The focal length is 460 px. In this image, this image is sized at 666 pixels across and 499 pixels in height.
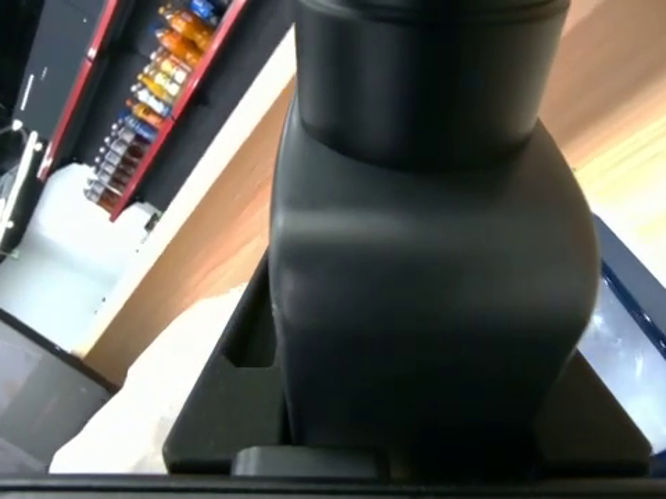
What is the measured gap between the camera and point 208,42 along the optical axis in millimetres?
1862

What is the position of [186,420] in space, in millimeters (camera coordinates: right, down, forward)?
(-23, 27, 73)

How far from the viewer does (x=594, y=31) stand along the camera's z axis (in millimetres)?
342

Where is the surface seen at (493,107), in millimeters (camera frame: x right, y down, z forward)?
(18, -16, 51)

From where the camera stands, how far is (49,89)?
2090mm

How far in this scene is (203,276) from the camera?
616 mm

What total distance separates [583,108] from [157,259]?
15.50 inches

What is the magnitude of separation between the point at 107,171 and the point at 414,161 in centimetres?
242.6

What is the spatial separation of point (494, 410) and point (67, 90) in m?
2.471

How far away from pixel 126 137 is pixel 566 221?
230.8cm

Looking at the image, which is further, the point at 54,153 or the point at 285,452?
the point at 54,153

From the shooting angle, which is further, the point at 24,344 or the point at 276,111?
the point at 24,344

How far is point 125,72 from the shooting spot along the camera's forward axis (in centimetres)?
197.0

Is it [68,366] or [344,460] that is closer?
[344,460]

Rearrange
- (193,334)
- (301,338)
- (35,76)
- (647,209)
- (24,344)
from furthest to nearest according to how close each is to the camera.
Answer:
(35,76) > (24,344) > (193,334) > (647,209) > (301,338)

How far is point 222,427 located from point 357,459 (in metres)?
0.022

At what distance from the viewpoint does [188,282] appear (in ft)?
2.034

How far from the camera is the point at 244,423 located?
0.240 ft

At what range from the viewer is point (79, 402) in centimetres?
60.5

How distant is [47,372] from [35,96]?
201.2 cm

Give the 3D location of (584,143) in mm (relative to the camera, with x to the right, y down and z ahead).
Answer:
(163, -69, 288)

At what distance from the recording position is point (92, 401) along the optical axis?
602mm

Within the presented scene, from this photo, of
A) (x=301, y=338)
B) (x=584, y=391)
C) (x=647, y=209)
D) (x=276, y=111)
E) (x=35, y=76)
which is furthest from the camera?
(x=35, y=76)
